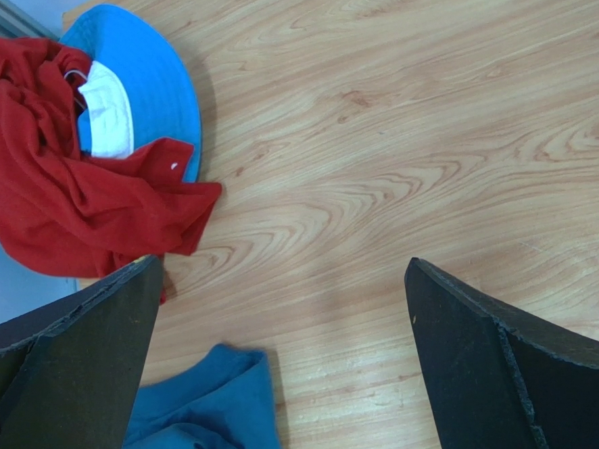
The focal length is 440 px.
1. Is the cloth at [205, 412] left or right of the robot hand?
Left
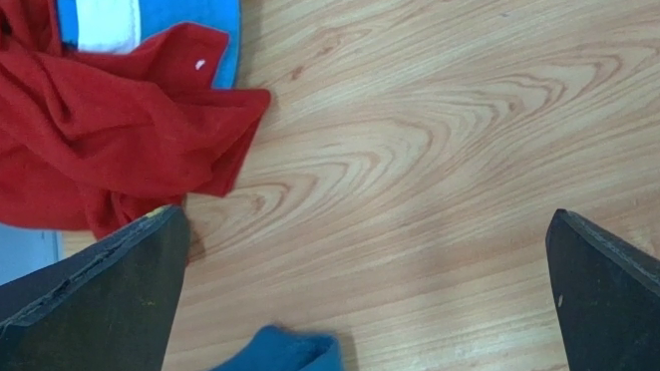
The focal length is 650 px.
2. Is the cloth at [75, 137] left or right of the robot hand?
Left
